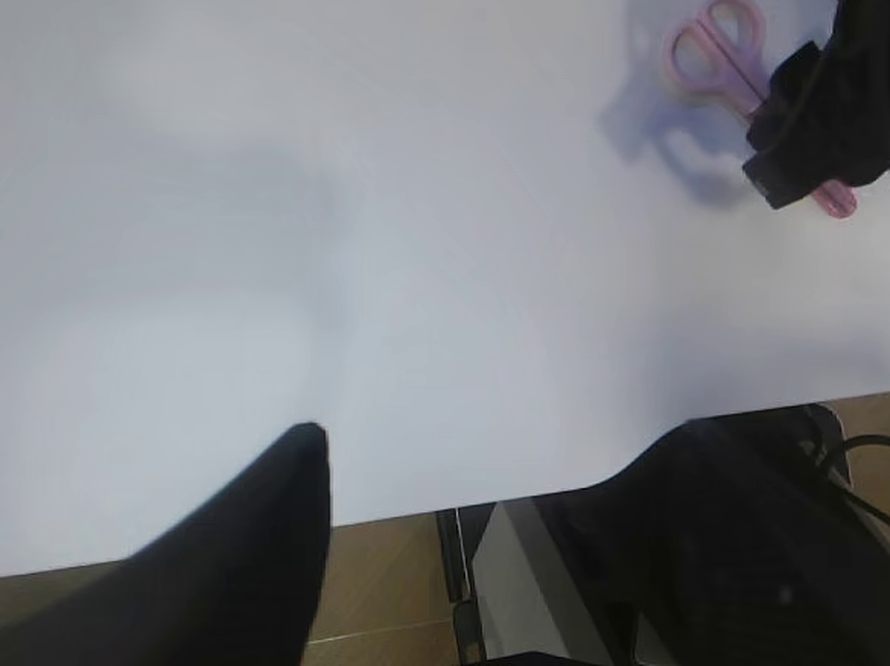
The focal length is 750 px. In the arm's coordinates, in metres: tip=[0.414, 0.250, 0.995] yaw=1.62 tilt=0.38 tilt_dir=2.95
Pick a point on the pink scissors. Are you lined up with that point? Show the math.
Pink scissors: pixel (735, 79)
Going straight down, the gripper lands at: (445, 346)
Error right in the image ≈ 0.138 m
Error up in the image ≈ 0.129 m
Image right, in the arm's axes = (cos(yaw), sin(yaw)) = (cos(1.62), sin(1.62)) = (-0.049, 0.999)
Image up, in the arm's axes = (-sin(yaw), cos(yaw)) = (-0.999, -0.049)
Move = error right * image right + error up * image up = 0.138 * (-0.049, 0.999) + 0.129 * (-0.999, -0.049) = (-0.136, 0.132) m
Goal = tip + move = (0.414, 0.250) + (-0.136, 0.132) = (0.278, 0.382) m
Length of the move = sqrt((-0.136)^2 + 0.132^2) = 0.190 m
Lined up (within 0.02 m)? 0.190 >= 0.02, so no
